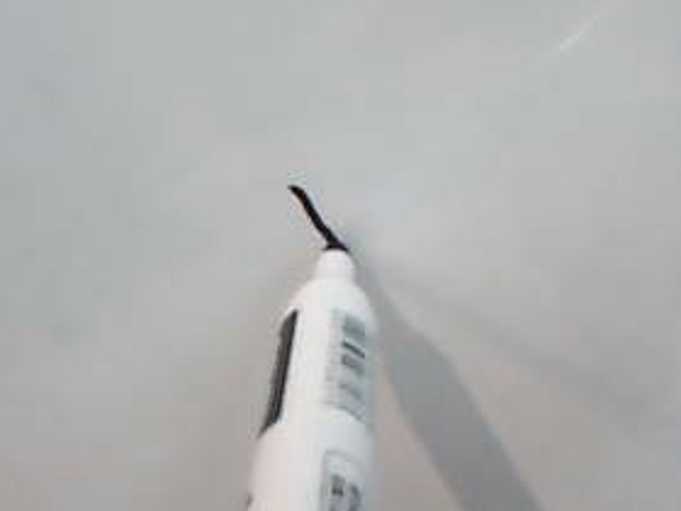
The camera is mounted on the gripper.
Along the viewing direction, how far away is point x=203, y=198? ~20.5 cm
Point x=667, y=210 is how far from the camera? ~16.0 cm
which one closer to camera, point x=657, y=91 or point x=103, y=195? point x=657, y=91
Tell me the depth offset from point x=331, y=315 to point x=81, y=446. ~12.0 cm
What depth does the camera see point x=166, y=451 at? ~26.0 cm
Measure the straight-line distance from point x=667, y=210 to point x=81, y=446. ~17.2 cm
